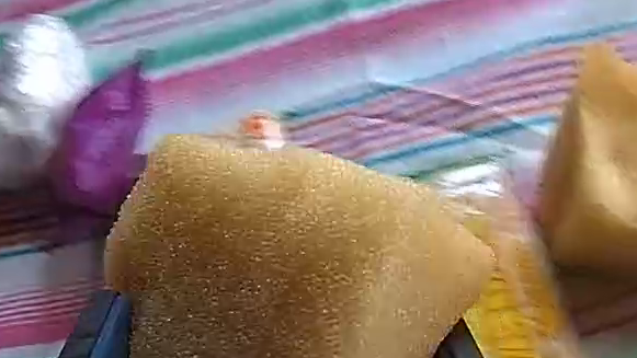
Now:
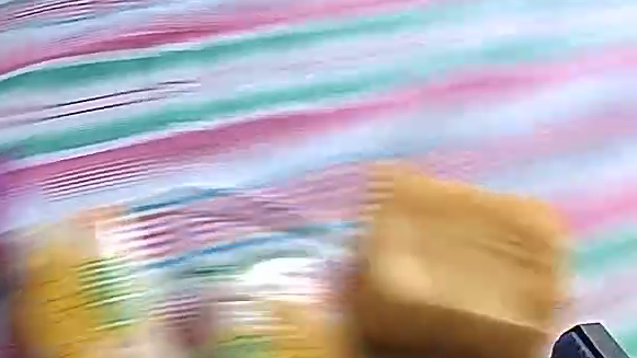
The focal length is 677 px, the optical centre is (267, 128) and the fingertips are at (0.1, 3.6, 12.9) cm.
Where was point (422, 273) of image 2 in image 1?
[627, 184]
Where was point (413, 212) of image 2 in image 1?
[614, 107]
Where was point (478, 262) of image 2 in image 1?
out of view
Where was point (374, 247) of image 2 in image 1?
[568, 152]
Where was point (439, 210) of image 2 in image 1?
out of view
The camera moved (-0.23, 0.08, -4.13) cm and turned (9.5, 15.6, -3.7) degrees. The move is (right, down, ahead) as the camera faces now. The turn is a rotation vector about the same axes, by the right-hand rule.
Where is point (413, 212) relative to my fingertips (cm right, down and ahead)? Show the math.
Same point in image 1: (614, 107)
Lens distortion: too large to triangulate
Depth ≈ 22.7 cm
Right of the camera = (x − centre x) × depth ÷ focal length = (413 − 267) × 22.7 ÷ 677 = 4.9 cm
Down from the camera = (y − centre y) × depth ÷ focal length = (212 − 128) × 22.7 ÷ 677 = 2.8 cm
From the fingertips = (right, down, depth) − fingertips = (4.9, 2.8, 22.7) − (0.1, 3.6, 12.9) = (4.8, -0.8, 9.8) cm
Between the fingers? no
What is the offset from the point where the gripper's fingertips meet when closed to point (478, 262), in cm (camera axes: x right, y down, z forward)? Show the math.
Same point in image 1: out of view, so can't triangulate
Depth ≈ 21.8 cm
Right of the camera ≈ 7.1 cm
Down from the camera ≈ 4.6 cm
From the fingertips = (right, down, depth) − fingertips = (7.1, 4.6, 21.8) − (0.1, 3.6, 12.9) = (7.0, 1.0, 8.9) cm
Between the fingers? no
